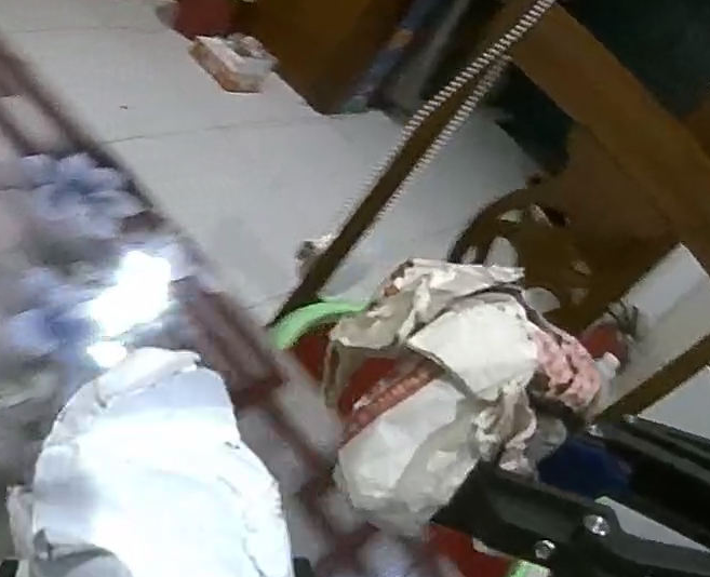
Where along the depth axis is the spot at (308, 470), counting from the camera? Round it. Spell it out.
twenty-eight centimetres
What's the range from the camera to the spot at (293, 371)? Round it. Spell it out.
thirty-two centimetres
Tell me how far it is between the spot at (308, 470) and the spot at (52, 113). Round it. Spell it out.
twenty-five centimetres
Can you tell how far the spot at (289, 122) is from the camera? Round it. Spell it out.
two hundred twenty-three centimetres
